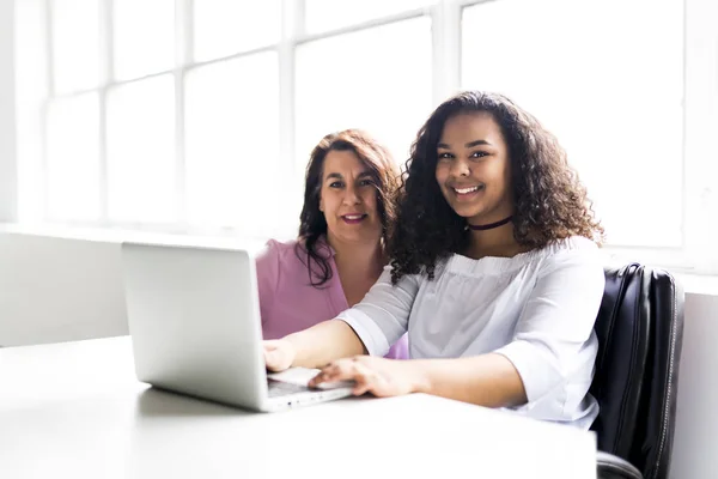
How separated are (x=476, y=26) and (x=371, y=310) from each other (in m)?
1.42

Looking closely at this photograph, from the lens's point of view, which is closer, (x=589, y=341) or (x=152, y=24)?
(x=589, y=341)

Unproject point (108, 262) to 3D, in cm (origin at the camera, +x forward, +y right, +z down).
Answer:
(432, -130, 12)

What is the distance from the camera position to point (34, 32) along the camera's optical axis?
19.8 feet

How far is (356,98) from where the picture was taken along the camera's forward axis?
11.9 feet

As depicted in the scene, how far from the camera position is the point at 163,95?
4.98 metres

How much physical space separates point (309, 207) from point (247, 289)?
1.28 meters

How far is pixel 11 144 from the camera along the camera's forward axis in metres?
6.00

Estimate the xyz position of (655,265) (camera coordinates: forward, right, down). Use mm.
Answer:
(2467, 874, 76)

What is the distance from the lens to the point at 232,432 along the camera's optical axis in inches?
48.1

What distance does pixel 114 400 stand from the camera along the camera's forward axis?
143 centimetres

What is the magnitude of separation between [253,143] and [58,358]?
2583 mm

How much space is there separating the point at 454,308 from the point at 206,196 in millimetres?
2835

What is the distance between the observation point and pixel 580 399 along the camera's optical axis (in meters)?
1.78

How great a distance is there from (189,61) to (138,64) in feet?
2.54

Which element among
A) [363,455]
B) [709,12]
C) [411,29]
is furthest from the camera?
[411,29]

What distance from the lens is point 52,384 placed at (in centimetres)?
153

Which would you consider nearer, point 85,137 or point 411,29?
point 411,29

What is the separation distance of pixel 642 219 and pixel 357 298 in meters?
0.90

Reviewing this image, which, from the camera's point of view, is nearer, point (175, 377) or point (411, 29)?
point (175, 377)

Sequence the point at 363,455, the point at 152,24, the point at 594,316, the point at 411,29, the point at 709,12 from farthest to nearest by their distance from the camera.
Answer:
the point at 152,24 > the point at 411,29 > the point at 709,12 > the point at 594,316 > the point at 363,455

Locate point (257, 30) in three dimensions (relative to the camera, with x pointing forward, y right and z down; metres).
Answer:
(4.19, -0.51, -1.05)

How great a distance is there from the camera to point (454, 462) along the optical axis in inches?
42.2
